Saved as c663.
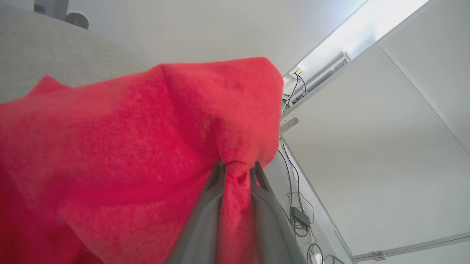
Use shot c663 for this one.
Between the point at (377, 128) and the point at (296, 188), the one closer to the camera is the point at (377, 128).
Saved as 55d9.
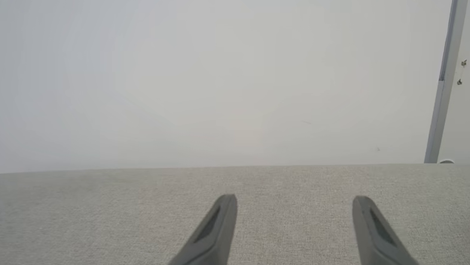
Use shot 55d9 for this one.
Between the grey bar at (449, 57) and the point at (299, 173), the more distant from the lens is the grey bar at (449, 57).
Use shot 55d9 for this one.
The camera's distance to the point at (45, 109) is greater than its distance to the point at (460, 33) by 18.9 cm.
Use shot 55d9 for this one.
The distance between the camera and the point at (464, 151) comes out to 58.9 cm.
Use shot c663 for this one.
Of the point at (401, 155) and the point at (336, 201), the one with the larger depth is the point at (336, 201).
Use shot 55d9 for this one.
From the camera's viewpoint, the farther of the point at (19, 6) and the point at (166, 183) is the point at (19, 6).
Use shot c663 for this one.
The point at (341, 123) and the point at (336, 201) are 41.5 cm apart.
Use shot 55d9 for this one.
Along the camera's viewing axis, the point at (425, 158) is 57.6 cm out.
